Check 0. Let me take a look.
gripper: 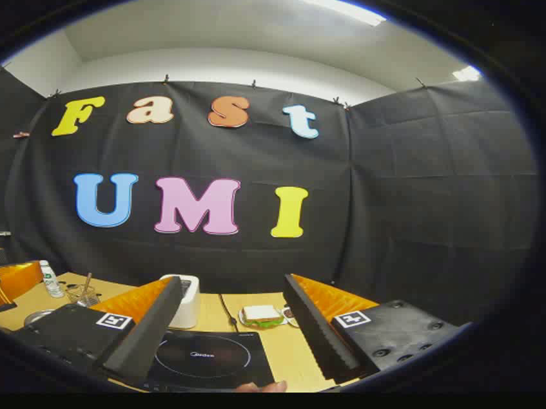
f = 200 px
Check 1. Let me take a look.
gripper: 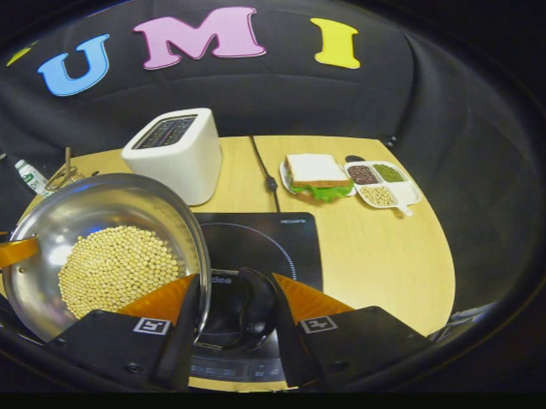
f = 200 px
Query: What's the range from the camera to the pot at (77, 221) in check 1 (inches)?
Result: Close to 6.0 in.
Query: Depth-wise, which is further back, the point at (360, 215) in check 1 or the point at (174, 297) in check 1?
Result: That would be the point at (360, 215) in check 1.
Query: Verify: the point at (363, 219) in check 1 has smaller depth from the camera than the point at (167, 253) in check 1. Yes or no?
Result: no
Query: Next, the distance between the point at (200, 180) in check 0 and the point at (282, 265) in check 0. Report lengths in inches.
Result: Estimated: 22.6 in.
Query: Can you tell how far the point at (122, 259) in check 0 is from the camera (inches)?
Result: Estimated at 25.6 in.
